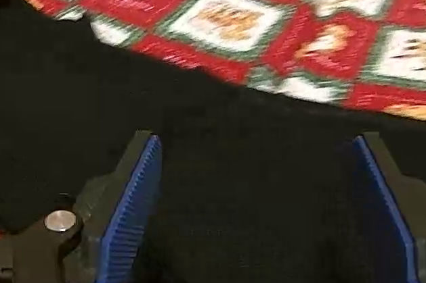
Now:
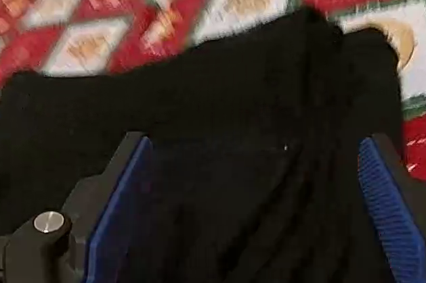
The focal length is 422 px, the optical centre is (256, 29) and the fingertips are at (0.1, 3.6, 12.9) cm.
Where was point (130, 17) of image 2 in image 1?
[285, 11]
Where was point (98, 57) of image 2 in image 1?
[246, 39]
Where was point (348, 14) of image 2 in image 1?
out of view
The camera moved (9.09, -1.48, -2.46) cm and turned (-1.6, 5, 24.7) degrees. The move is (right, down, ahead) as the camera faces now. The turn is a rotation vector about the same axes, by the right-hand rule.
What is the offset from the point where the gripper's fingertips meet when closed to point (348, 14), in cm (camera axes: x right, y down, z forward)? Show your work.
Same point in image 1: out of view, so can't triangulate
Estimated depth ≈ 23.6 cm
Right of the camera = (x − centre x) × depth ÷ focal length = (348 − 256) × 23.6 ÷ 422 = 5.1 cm
Down from the camera = (y − centre y) × depth ÷ focal length = (14 − 29) × 23.6 ÷ 422 = -0.8 cm
From the fingertips = (right, down, depth) − fingertips = (5.1, -0.8, 23.6) − (0.1, 3.6, 12.9) = (5.0, -4.4, 10.7) cm
Between the fingers? no
